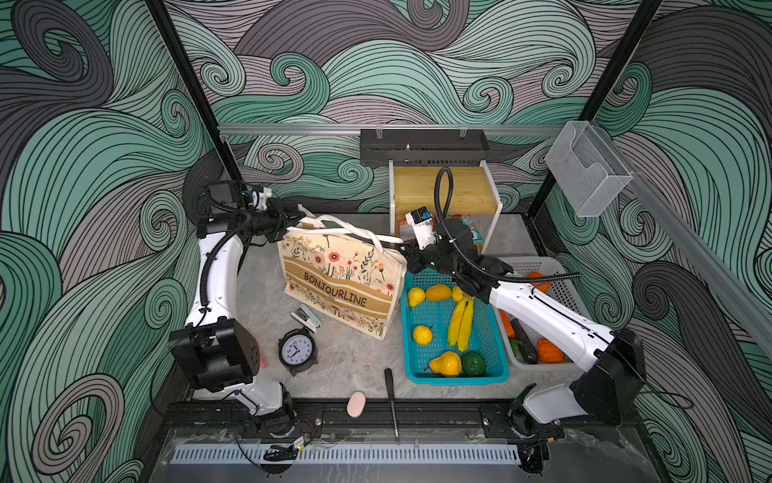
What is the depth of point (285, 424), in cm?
69.3
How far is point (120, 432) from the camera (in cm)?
63.6
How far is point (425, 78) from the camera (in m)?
0.860
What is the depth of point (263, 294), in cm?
99.4
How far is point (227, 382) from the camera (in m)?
0.467
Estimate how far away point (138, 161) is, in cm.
68.5
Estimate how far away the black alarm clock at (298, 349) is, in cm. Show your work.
Physical span ~ 10.8 cm
Opposite edges: (280, 357), (315, 341)
Apparent span = sqrt((315 - 280)**2 + (357 - 341)**2) = 38 px
Focal length ~ 290 px
Distance = focal length * physical span / apparent span = 290 * 10.8 / 38 = 82.4 cm
